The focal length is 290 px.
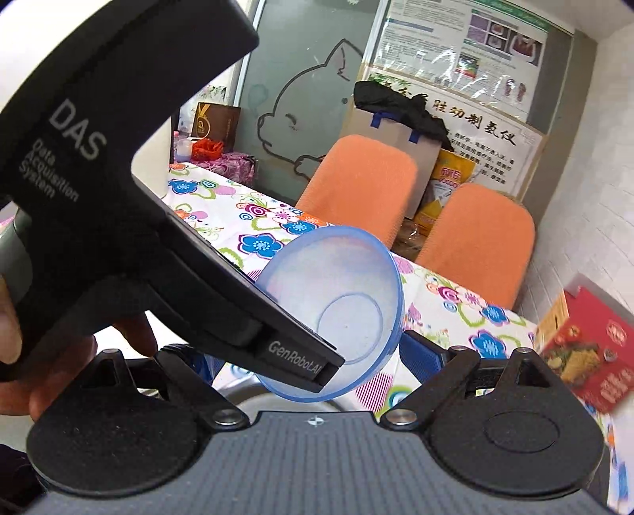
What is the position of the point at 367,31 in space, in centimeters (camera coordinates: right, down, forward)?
(25.2, -115.0, 115.6)

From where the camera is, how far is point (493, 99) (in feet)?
3.321

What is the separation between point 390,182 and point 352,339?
0.860 m

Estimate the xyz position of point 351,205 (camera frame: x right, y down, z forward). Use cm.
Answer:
(11.5, -18.3, 99.5)

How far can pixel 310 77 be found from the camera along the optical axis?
1.411 m

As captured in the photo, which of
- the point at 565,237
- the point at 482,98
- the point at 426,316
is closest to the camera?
the point at 426,316

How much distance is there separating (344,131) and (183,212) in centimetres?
106.4

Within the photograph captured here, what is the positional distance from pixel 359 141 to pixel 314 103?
0.683 meters

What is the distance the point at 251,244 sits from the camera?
1.604 ft

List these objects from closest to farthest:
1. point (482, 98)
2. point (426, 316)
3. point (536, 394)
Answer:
point (536, 394), point (426, 316), point (482, 98)

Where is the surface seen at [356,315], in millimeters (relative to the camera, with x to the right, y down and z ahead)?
(21, 30, 155)

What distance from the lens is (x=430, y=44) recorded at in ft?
3.396

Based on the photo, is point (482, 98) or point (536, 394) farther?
point (482, 98)

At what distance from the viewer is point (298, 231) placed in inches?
22.39

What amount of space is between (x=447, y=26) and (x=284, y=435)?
1.556 metres

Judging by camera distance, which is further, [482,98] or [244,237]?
[482,98]

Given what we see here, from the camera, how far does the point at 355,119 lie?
1.194 m

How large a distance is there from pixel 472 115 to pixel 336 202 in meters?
0.785

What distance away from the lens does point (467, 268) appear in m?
0.884

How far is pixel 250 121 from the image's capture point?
1.684 m

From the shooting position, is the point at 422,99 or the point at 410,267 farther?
the point at 422,99

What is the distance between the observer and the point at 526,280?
1044mm

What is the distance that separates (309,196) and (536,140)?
1055 mm
